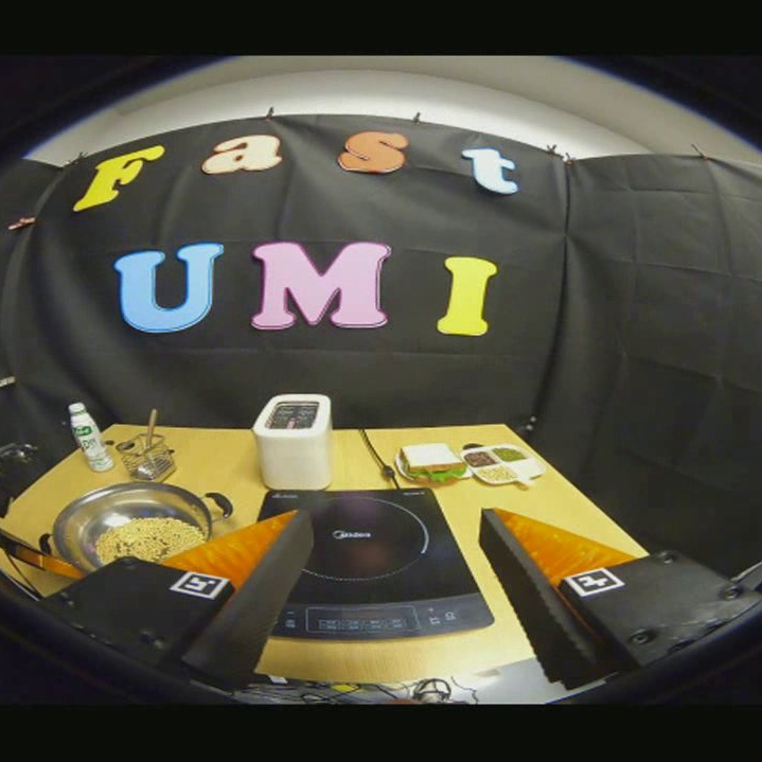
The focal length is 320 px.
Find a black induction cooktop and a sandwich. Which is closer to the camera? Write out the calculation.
Black induction cooktop: at (386, 585), depth ≈ 33.0 cm
Sandwich: at (428, 461), depth ≈ 60.4 cm
Depths: 33.0 < 60.4
Answer: black induction cooktop
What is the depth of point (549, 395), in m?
1.10
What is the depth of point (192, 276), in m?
0.73
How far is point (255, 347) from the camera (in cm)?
87.8
